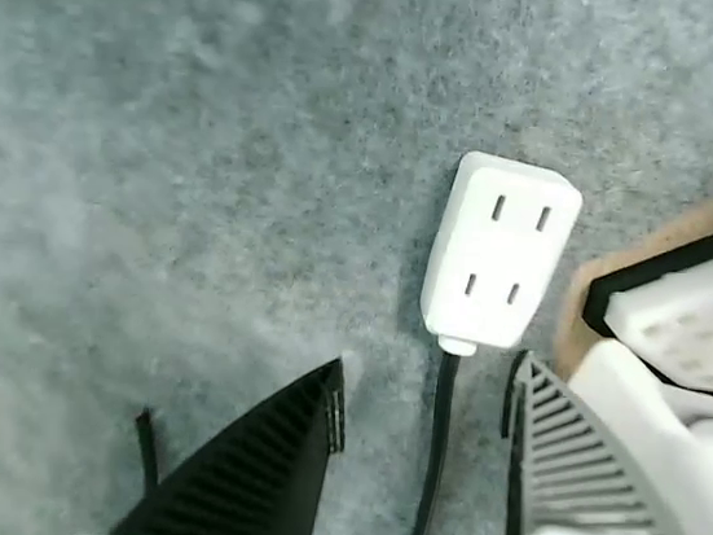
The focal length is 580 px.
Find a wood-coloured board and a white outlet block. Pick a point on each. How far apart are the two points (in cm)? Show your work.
Wood-coloured board: at (651, 245), depth ≈ 16.9 cm
White outlet block: at (500, 251), depth ≈ 15.2 cm
Difference in the image plane ≈ 4.7 cm
Depth difference = 16.9 − 15.2 = 1.7 cm
Straight-line distance = √(difference in the image plane² + depth difference²) = √(4.7² + 1.7²) = 5.0 cm
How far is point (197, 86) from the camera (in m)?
0.148
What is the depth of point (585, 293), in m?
0.176
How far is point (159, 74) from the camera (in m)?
0.147
